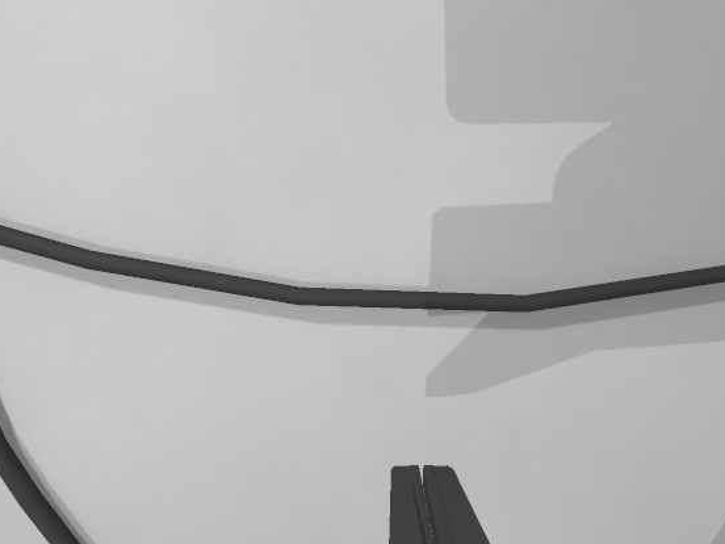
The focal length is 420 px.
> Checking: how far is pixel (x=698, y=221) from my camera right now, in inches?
4in
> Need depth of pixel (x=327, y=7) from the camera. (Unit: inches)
4in
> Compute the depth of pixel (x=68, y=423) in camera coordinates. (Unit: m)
0.10m
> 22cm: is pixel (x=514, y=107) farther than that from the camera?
No
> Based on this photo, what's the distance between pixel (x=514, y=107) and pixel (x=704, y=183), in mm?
53mm
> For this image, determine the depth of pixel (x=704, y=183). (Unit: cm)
11cm
